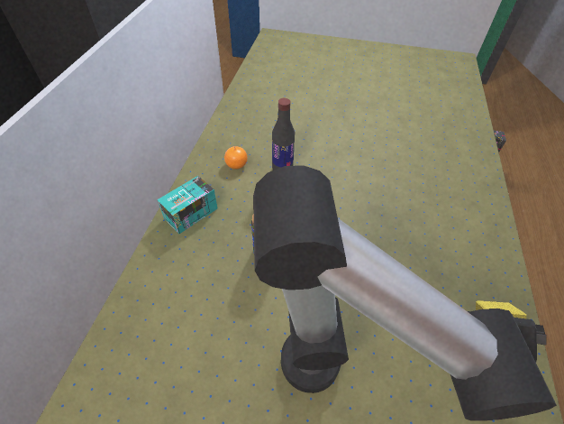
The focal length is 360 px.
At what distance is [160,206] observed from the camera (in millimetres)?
891

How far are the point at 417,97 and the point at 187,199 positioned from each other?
0.919 meters

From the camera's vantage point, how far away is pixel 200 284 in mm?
825

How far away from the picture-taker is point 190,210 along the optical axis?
89.0 cm

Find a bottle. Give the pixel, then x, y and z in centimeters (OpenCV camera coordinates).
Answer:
[283,137], at (0.3, -19.1, 93.5)

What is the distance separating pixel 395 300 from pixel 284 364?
397 mm

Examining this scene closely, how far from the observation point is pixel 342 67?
4.722ft

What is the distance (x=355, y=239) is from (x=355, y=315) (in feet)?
1.559

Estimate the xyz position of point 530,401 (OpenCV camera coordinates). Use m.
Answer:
(0.237, 0.181, 0.347)

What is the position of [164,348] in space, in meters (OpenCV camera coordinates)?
(-0.236, 0.274, 0.734)

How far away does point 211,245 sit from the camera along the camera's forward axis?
89.2cm

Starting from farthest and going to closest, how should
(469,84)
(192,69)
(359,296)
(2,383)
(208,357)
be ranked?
(192,69) → (469,84) → (2,383) → (208,357) → (359,296)

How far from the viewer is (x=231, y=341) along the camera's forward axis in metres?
0.745

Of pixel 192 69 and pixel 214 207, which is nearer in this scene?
pixel 214 207

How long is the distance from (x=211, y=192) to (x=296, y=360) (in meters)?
0.486

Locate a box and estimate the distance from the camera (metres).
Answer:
(187,204), 0.876 metres

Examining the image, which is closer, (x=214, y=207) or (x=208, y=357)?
(x=208, y=357)

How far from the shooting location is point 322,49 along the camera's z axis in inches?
60.20

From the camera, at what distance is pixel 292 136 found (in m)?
0.945
